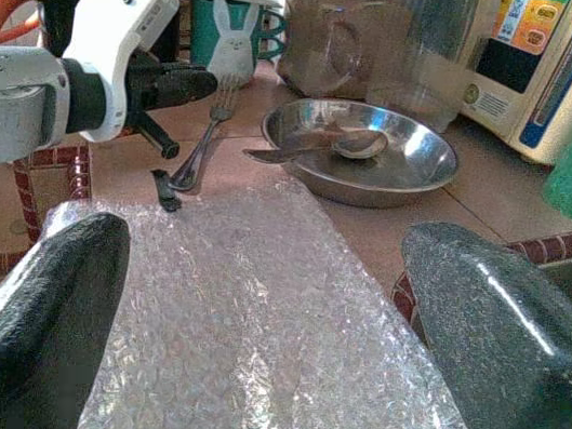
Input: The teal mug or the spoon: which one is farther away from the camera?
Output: The teal mug.
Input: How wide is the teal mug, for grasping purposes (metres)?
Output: 0.076m.
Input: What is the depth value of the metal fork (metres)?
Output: 0.343m.
